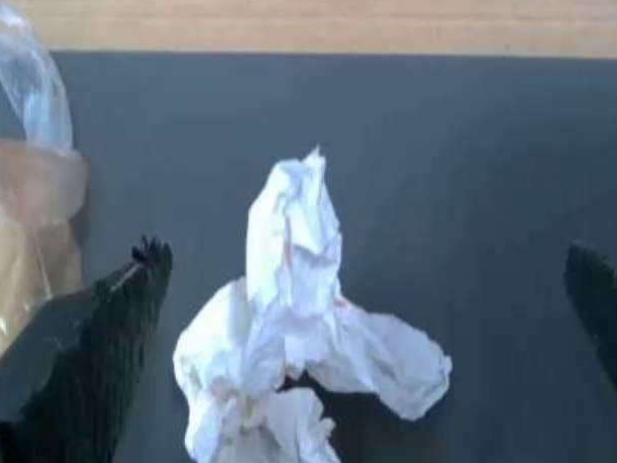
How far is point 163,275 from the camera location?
12.1 cm

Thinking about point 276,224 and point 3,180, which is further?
point 3,180

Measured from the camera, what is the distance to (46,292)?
0.490 ft

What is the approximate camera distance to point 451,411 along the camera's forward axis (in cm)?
14.4

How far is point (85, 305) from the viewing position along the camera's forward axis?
0.094 meters

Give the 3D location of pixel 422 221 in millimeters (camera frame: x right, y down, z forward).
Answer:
(42, -3, 181)

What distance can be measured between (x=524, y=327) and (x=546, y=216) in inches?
1.55

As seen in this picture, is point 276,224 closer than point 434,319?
Yes

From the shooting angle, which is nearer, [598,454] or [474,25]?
[598,454]

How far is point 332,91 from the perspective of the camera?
0.728 feet

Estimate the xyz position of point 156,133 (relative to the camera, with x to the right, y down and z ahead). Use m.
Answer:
(-0.065, -0.031, 0.214)

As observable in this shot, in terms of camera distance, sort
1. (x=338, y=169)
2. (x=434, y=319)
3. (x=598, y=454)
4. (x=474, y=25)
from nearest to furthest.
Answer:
(x=598, y=454) < (x=434, y=319) < (x=338, y=169) < (x=474, y=25)

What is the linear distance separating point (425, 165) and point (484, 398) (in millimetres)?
76

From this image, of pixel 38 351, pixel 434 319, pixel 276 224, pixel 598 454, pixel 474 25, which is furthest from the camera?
pixel 474 25

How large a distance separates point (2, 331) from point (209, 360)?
60 mm

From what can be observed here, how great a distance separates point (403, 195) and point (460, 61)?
0.235ft

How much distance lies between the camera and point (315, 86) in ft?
0.735

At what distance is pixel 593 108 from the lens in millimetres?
207

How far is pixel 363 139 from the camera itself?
0.205 meters

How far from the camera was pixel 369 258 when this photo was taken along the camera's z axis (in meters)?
0.174

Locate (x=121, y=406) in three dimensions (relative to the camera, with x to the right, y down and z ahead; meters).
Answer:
(-0.037, 0.026, 0.098)

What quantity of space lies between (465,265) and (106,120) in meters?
0.157

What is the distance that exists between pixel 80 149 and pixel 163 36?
0.219ft
